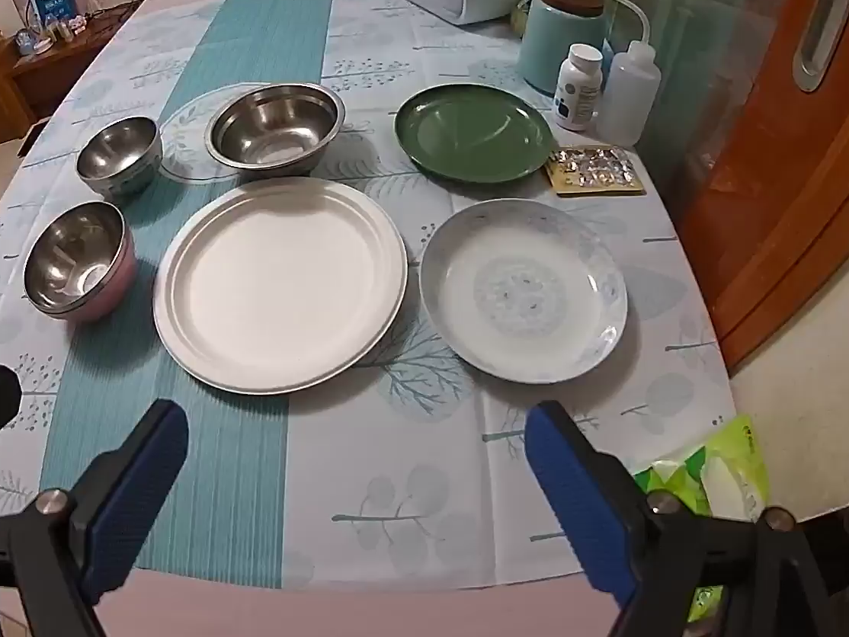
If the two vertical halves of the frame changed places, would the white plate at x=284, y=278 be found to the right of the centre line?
Yes
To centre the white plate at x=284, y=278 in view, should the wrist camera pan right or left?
Left
